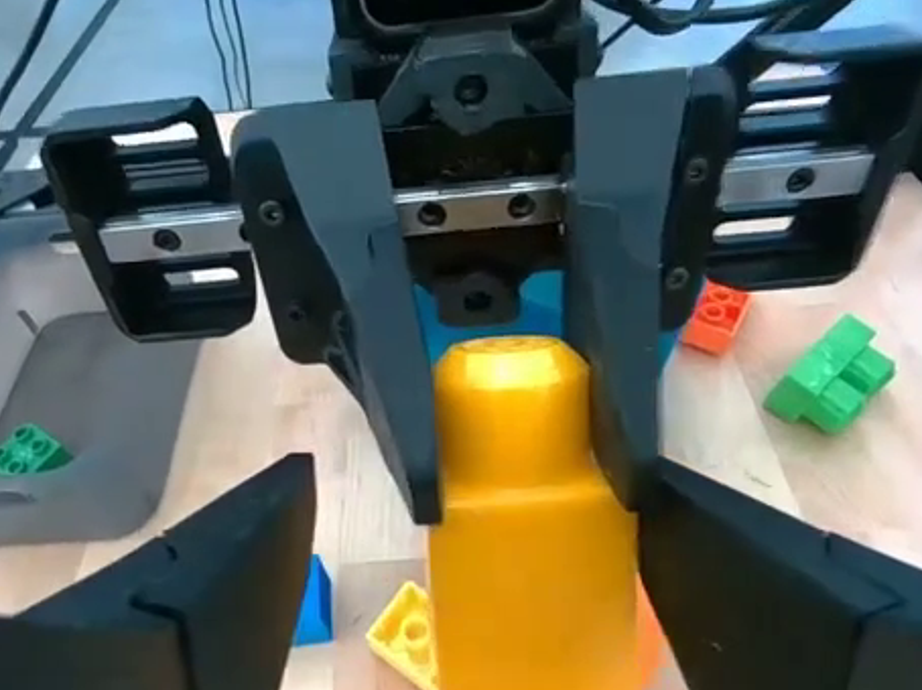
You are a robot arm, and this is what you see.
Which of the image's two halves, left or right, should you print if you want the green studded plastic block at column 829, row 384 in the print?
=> right
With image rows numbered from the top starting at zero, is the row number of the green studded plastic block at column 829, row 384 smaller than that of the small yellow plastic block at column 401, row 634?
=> yes
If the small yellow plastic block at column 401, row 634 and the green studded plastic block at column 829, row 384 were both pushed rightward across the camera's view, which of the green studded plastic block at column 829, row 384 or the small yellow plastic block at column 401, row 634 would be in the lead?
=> the green studded plastic block
